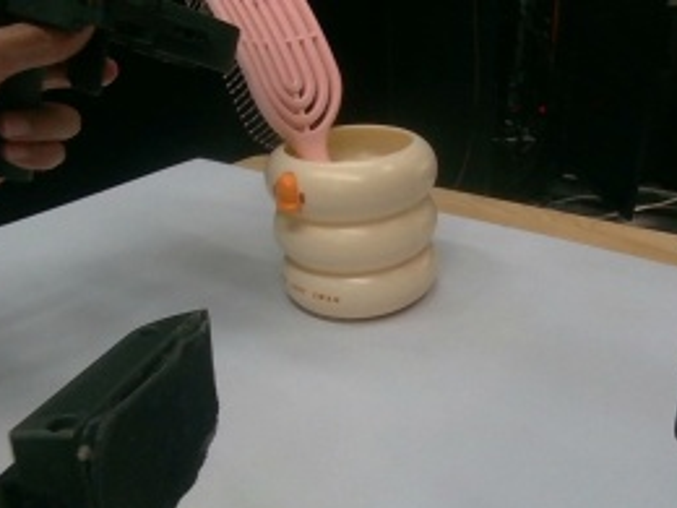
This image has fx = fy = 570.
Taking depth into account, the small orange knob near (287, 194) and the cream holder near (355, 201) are four centimetres apart.
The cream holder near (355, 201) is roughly nine centimetres across.
